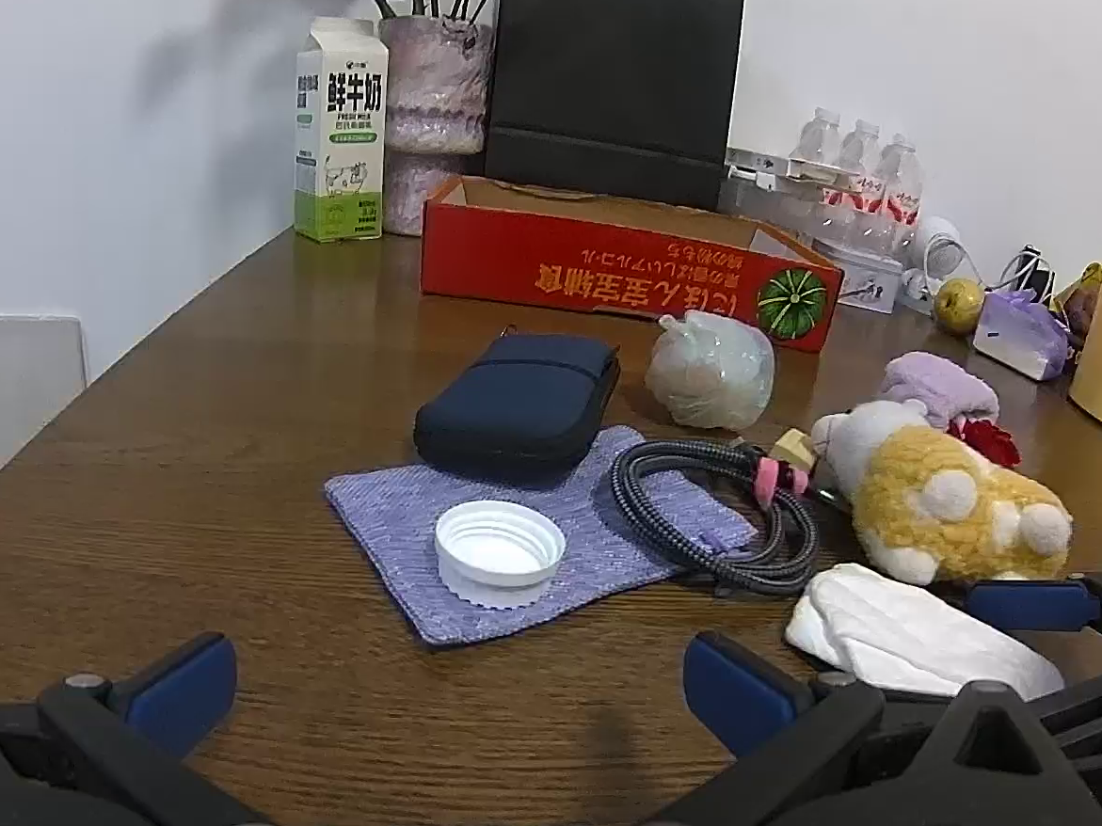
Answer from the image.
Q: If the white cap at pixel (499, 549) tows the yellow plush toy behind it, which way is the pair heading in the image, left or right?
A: Left
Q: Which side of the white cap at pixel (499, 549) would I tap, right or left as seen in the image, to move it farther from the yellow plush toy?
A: Right
